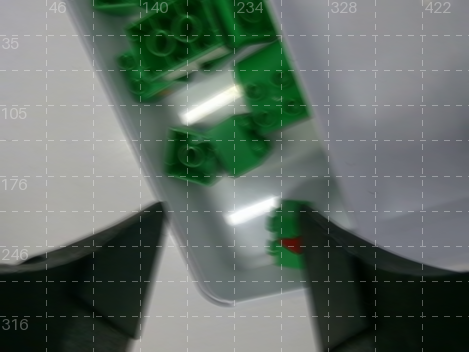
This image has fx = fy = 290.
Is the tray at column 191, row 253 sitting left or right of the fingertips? left
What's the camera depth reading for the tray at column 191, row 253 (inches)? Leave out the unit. 7.3
